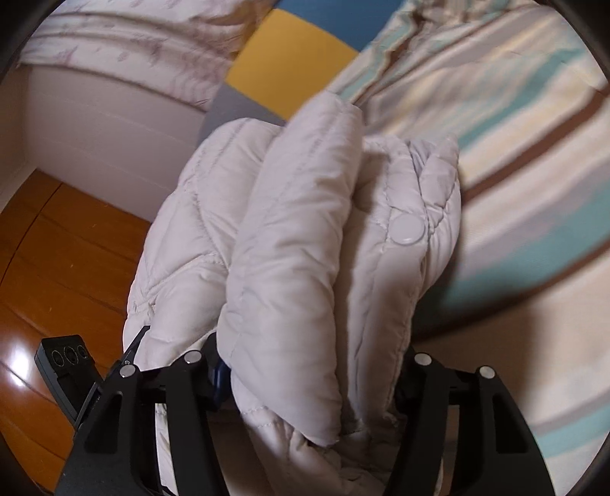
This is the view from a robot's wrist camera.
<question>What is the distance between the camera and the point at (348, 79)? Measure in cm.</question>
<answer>Depth: 61.6 cm.</answer>
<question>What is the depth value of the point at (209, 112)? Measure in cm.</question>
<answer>82.8 cm.</answer>
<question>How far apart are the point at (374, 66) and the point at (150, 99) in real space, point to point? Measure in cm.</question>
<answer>My estimate is 114.8 cm.</answer>
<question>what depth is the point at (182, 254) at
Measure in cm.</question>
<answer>Maybe 13.1 cm.</answer>
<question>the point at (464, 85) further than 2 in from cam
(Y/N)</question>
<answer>Y</answer>
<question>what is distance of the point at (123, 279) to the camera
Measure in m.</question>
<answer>Its depth is about 1.269 m.</answer>
